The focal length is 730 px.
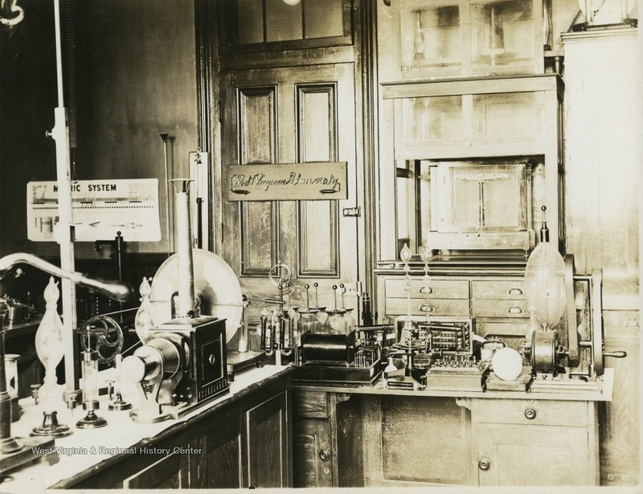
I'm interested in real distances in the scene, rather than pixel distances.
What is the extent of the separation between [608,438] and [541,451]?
1.40 m

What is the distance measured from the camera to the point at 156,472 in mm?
2455

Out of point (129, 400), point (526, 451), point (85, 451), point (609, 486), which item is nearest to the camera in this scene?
point (85, 451)

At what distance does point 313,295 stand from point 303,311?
0.58 meters

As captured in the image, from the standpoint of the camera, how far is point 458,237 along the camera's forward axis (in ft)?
15.6

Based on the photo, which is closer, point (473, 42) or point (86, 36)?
point (473, 42)

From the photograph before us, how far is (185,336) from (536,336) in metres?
1.74

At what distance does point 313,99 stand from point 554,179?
1774 mm

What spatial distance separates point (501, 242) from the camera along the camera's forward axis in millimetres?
4656

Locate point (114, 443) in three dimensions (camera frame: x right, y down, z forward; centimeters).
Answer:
(-66, 63, 234)

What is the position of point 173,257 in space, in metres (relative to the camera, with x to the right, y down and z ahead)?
(-0.66, 0.05, 3.26)

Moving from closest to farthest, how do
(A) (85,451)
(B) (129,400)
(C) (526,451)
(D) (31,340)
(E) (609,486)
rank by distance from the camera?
(A) (85,451), (B) (129,400), (C) (526,451), (E) (609,486), (D) (31,340)

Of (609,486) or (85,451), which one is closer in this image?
(85,451)

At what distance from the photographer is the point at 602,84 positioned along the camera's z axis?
4504 millimetres

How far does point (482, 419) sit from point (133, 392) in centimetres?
162

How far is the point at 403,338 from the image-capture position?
4.11 metres

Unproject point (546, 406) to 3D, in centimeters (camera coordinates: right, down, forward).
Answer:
(104, 74, 339)

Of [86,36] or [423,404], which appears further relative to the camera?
[86,36]

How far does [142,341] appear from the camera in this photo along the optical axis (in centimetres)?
308

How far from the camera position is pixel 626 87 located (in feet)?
14.6

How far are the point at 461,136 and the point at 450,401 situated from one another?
167cm

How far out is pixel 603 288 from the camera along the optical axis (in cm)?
451

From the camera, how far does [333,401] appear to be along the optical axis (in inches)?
150
